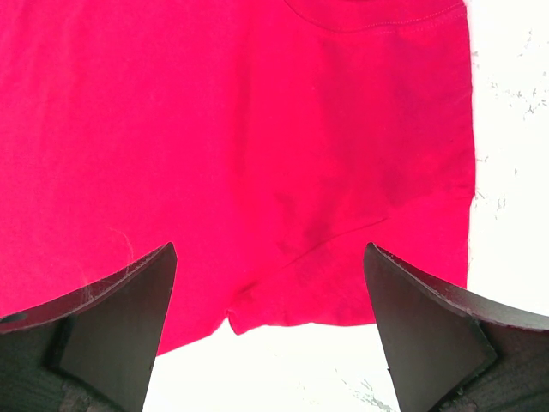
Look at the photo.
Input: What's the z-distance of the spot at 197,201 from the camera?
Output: 0.305 metres
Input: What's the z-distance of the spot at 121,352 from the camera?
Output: 0.097 metres
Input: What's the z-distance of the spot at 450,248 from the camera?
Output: 0.247 metres
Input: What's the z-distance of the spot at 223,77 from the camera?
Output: 0.275 metres
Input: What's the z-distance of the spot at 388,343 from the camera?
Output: 0.121 metres
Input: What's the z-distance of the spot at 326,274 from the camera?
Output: 0.279 metres
